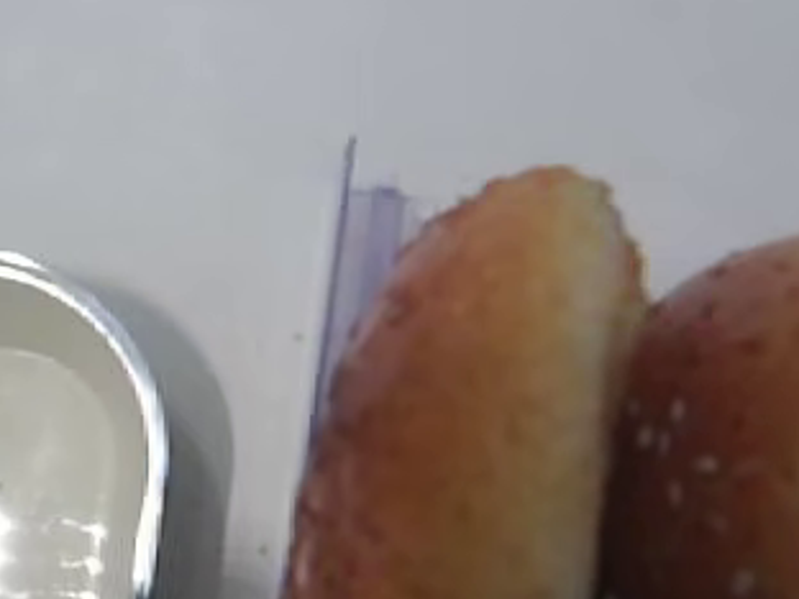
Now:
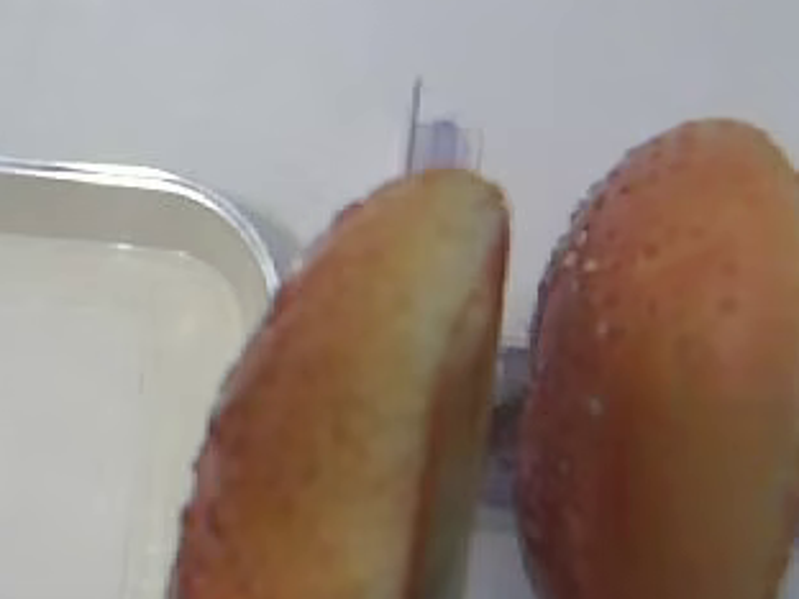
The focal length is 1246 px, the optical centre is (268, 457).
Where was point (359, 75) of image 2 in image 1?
[278, 122]
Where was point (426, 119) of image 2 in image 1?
[362, 184]
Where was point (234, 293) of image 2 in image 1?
[106, 413]
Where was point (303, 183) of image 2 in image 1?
[202, 263]
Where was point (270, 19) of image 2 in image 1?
[160, 43]
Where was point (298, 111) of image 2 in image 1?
[196, 167]
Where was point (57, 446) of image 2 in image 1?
out of view
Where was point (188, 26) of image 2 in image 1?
[50, 50]
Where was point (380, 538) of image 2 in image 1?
moved
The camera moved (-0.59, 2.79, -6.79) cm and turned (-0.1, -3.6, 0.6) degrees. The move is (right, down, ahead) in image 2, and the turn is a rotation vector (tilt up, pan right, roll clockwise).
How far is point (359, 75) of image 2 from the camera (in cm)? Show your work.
Match in image 1: (278, 122)
Lens distortion: small
With the camera's turn undone = (278, 122) rotated by (0.1, 3.6, -0.6) degrees = (353, 118)
Shift in y = 118 - 75 = 43 px
Pixels from centre = 118 - 457 = -339 px
Depth = (focal length * move down - pixels from centre * move ahead) / shift = (1246 * 2.79 - (-339) * (-6.79)) / 43 = (3476.34 - 2301.81) / 43 = 1174.53 / 43 = 27.3 cm
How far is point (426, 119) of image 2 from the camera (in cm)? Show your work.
Match in image 1: (362, 184)
Lens distortion: small
With the camera's turn undone = (362, 184) rotated by (0.1, 3.6, -0.6) degrees = (438, 178)
Shift in y = 178 - 119 = 59 px
Pixels from centre = 178 - 457 = -279 px
Depth = (focal length * move down - pixels from centre * move ahead) / shift = (1246 * 2.79 - (-279) * (-6.79)) / 59 = (3476.34 - 1894.41) / 59 = 1581.93 / 59 = 26.8 cm
